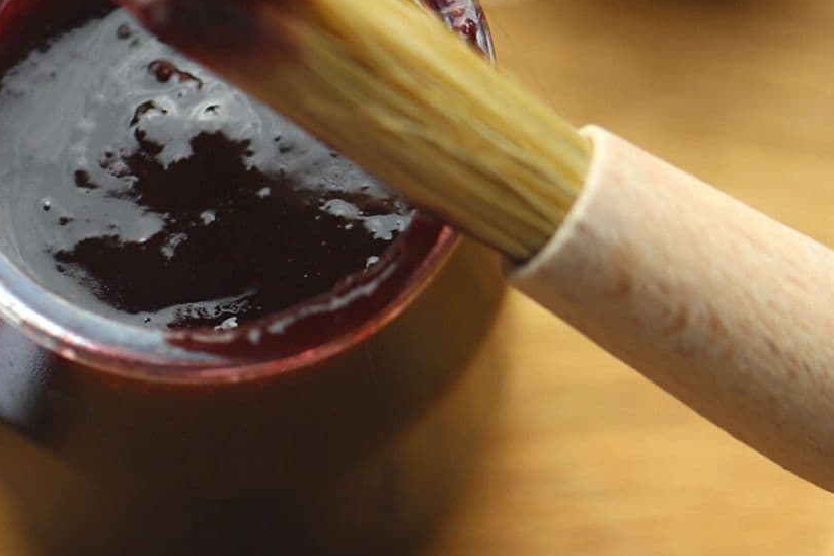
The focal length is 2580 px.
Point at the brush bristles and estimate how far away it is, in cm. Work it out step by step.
Location: (413, 103)
Opposite edges: (275, 1), (563, 217)
Apparent size = sqrt((563 - 275)^2 + (217 - 1)^2) = 360 px
Actual size ≈ 3.3 cm
Distance from the camera = focal length * actual size / apparent size = 2580 * 3.3 / 360 = 23.6 cm
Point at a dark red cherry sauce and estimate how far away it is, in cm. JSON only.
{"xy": [162, 165], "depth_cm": 27.2}
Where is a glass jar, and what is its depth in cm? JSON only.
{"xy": [153, 396], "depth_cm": 26.1}
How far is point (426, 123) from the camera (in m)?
0.23
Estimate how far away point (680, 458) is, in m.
0.32
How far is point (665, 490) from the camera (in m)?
0.32
